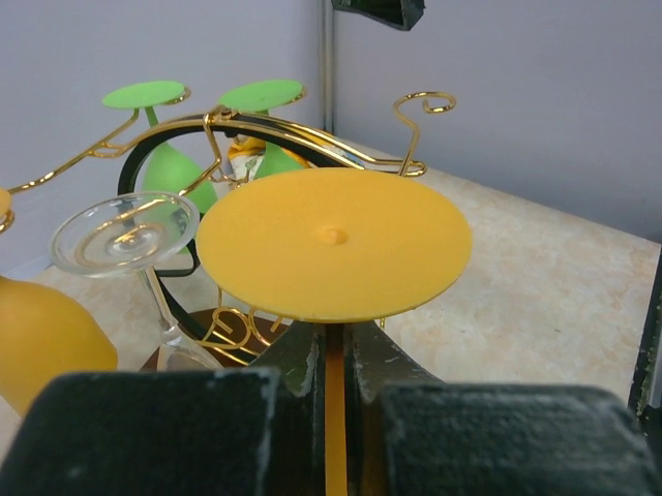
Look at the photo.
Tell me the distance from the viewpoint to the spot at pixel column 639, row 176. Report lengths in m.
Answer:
Approximately 0.651 m.
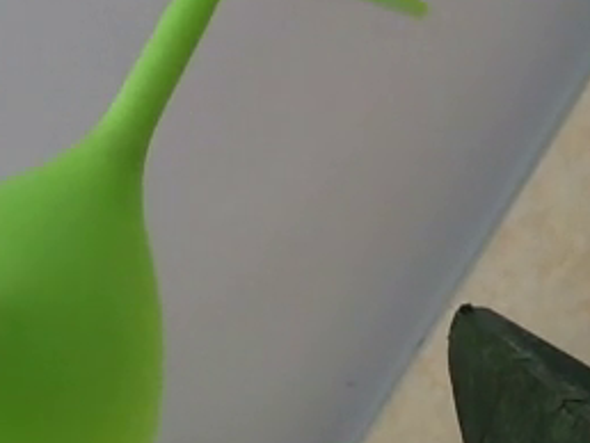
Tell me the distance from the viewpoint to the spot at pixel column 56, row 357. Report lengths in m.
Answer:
Approximately 0.160 m.
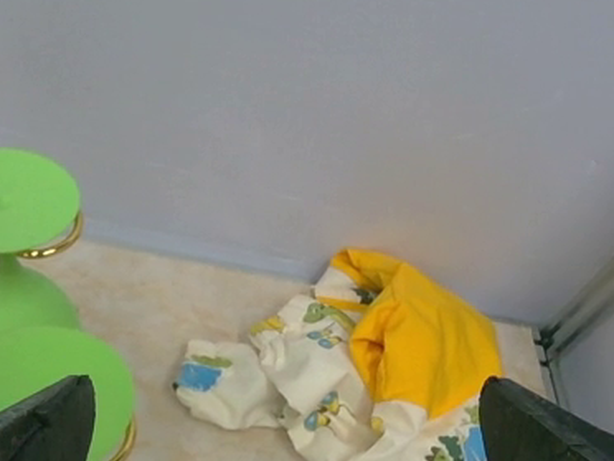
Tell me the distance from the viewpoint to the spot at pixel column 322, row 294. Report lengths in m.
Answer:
Approximately 0.642 m.
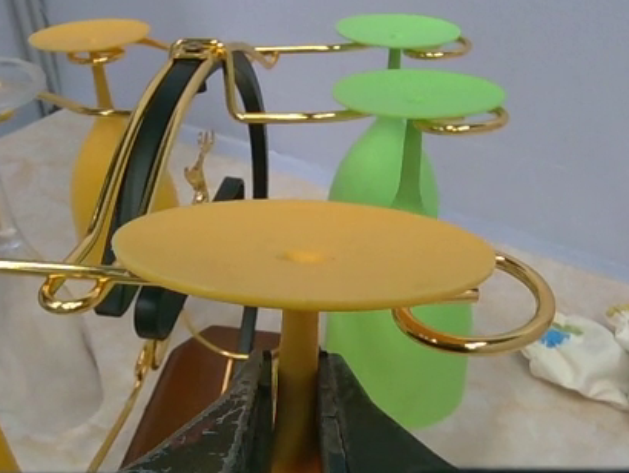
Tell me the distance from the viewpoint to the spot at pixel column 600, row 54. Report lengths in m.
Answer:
Approximately 0.544 m.
